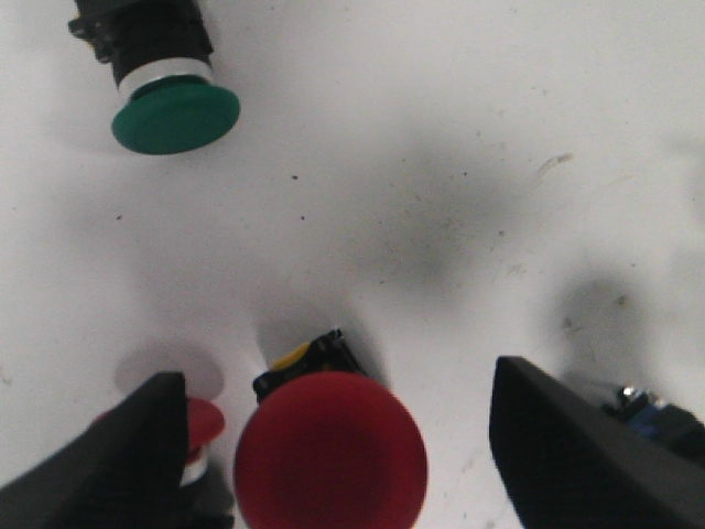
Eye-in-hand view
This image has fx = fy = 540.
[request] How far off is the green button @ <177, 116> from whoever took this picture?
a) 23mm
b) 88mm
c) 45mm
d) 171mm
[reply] d
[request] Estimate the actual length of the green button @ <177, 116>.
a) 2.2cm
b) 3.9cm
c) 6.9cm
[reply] b
